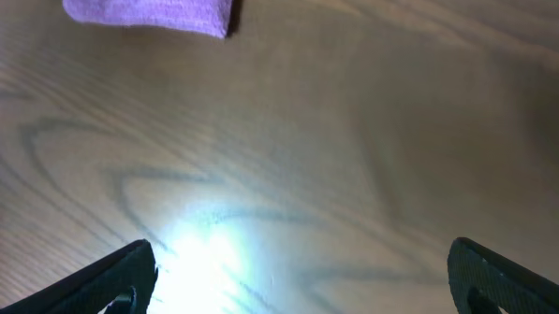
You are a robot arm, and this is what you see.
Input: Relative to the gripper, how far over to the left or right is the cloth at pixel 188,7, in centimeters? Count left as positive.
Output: +9.4
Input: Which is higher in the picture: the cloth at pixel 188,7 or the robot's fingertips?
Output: the cloth at pixel 188,7
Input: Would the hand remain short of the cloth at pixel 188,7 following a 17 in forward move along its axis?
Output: no
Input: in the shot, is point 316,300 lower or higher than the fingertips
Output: lower
